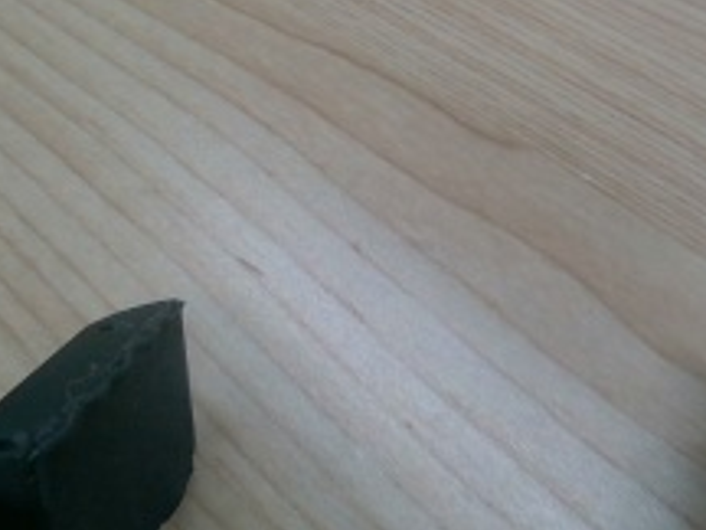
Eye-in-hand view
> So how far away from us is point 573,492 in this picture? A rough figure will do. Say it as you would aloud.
four inches
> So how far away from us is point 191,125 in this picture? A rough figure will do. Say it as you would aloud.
five inches
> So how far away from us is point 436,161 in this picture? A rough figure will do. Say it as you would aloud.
five inches
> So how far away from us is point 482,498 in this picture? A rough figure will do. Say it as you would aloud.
four inches
